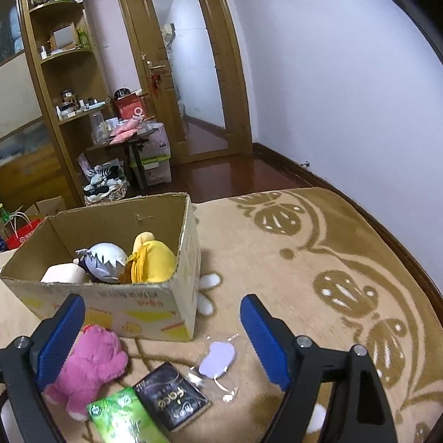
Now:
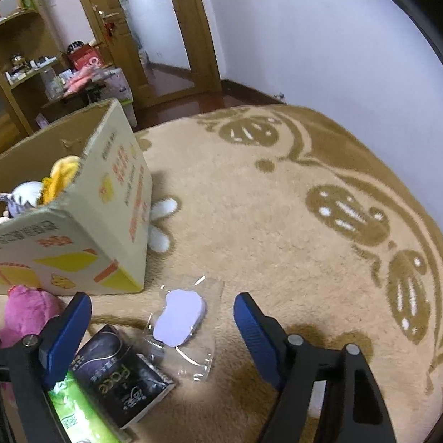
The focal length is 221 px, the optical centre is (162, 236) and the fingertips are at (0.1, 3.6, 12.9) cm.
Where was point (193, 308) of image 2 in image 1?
[228, 354]
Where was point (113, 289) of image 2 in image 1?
[170, 337]
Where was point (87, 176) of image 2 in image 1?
[180, 266]
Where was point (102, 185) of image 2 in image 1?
[184, 269]
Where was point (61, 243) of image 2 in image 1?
[153, 305]
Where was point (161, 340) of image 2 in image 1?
[204, 374]
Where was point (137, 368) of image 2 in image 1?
[187, 391]
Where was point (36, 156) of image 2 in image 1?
[108, 220]
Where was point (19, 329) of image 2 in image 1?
[91, 358]
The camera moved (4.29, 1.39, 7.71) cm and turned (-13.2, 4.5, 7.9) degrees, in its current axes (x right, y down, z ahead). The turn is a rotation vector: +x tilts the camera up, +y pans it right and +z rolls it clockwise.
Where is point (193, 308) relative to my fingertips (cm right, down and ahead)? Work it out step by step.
Match in image 1: (228, 354)
Lens distortion: too large to triangulate
Estimated depth ≈ 14.7 cm
Right of the camera ≈ 2.1 cm
Down from the camera ≈ 5.0 cm
From the fingertips = (right, down, depth) − fingertips = (2.1, 5.0, 14.7) − (0.1, 3.6, 12.9) = (2.0, 1.4, 1.8) cm
If I closed now, would that point be between the fingertips? maybe
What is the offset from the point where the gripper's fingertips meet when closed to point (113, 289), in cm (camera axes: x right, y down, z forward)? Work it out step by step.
Match in image 1: (170, 337)
Lens distortion: too large to triangulate
Estimated depth ≈ 17.5 cm
Right of the camera ≈ -4.1 cm
Down from the camera ≈ 4.3 cm
From the fingertips = (right, down, depth) − fingertips = (-4.1, 4.3, 17.5) − (0.1, 3.6, 12.9) = (-4.2, 0.7, 4.6) cm
If I closed now, would that point be between the fingertips? no
